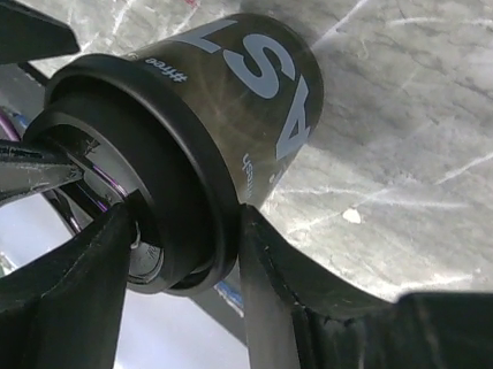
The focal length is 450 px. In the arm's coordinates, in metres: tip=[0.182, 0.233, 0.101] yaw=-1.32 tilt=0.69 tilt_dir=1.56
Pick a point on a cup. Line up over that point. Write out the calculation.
Cup: at (260, 105)
Spot straight below the gripper: (183, 214)
Gap right in the image ≈ 0.003 m
Gap up in the image ≈ 0.024 m
Image right, in the arm's axes = (cos(yaw), sin(yaw)) = (cos(-1.32), sin(-1.32)) = (0.248, -0.969)
Image up, in the arm's axes = (-sin(yaw), cos(yaw)) = (0.969, 0.248)
Move = gap right * image right + gap up * image up = 0.003 * (0.248, -0.969) + 0.024 * (0.969, 0.248) = (0.024, 0.003) m
New position = tip + move = (0.182, 0.233) + (0.024, 0.003) = (0.206, 0.236) m
Distance to move = sqrt(0.024^2 + 0.003^2) = 0.024 m
Lined up before moving (within 0.02 m)? 0.024 >= 0.02, so no
